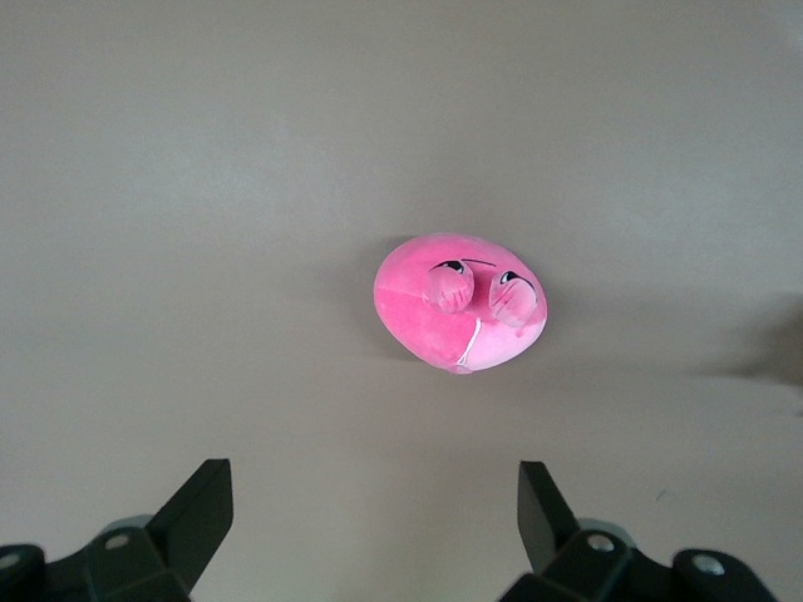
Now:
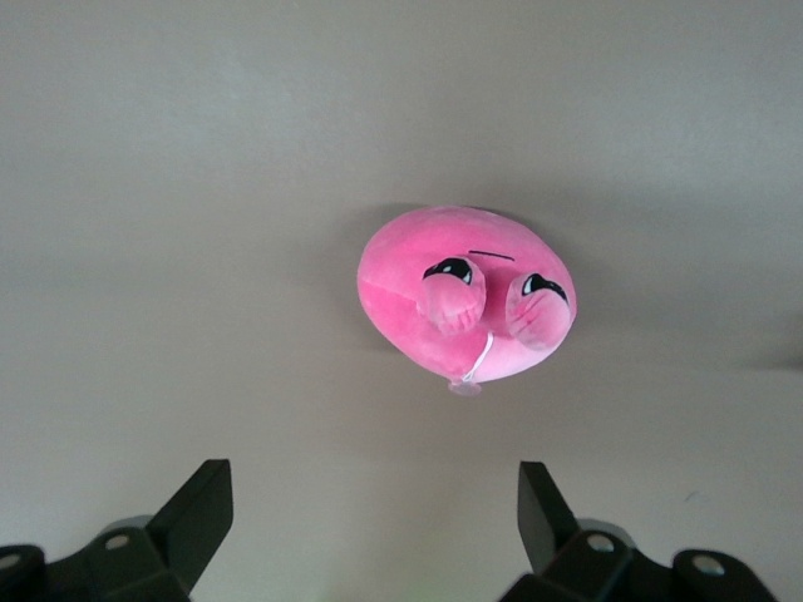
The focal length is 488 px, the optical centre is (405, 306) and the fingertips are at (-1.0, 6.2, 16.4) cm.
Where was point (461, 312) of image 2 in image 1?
[455, 292]
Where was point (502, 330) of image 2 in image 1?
[488, 317]
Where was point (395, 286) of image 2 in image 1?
[405, 288]
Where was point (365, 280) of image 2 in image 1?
[381, 287]
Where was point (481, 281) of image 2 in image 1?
[470, 274]
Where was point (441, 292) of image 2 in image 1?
[440, 278]
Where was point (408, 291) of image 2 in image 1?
[415, 290]
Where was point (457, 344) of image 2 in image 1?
[453, 331]
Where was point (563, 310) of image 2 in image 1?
[531, 292]
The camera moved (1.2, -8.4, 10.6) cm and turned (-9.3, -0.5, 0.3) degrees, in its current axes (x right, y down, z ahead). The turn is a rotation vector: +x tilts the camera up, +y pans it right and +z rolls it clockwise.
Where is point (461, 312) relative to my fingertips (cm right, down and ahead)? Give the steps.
Same point in image 1: (455, 292)
Lens distortion: small
With the camera's turn undone = (455, 292) rotated by (9.3, 0.5, -0.3) degrees = (460, 211)
Parallax in y = 211 - 312 = -101 px
Pixels from centre = 211 - 306 = -95 px
Depth = (focal length * move down - pixels from centre * move ahead) / parallax = (488 * (-8.4) - (-95) * 10.6) / (-101) = (-4099.2 - (-1007)) / (-101) = -3092.2 / (-101) = 30.6 cm
Right of the camera = (x - centre x) * depth / focal length = (461 - 405) * 30.6 / 488 = 3.5 cm
Down from the camera = (y - centre y) * depth / focal length = (312 - 306) * 30.6 / 488 = 0.4 cm
Offset = (right, down, depth) - fingertips = (3.5, 0.4, 30.6) - (-1.0, 6.2, 16.4) = (4.5, -5.8, 14.2) cm
Between the fingers? no
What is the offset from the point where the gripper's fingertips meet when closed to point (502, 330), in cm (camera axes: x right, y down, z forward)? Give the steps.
Same point in image 1: (488, 317)
Lens distortion: small
With the camera's turn undone = (488, 317) rotated by (9.3, 0.5, -0.3) degrees = (493, 237)
Parallax in y = 237 - 330 = -93 px
Pixels from centre = 237 - 306 = -69 px
Depth = (focal length * move down - pixels from centre * move ahead) / parallax = (488 * (-8.4) - (-69) * 10.6) / (-93) = (-4099.2 - (-731.4)) / (-93) = -3367.8 / (-93) = 36.2 cm
Right of the camera = (x - centre x) * depth / focal length = (502 - 405) * 36.2 / 488 = 7.2 cm
Down from the camera = (y - centre y) * depth / focal length = (330 - 306) * 36.2 / 488 = 1.8 cm
Offset = (right, down, depth) - fingertips = (7.2, 1.8, 36.2) - (-1.0, 6.2, 16.4) = (8.2, -4.4, 19.8) cm
Between the fingers? no
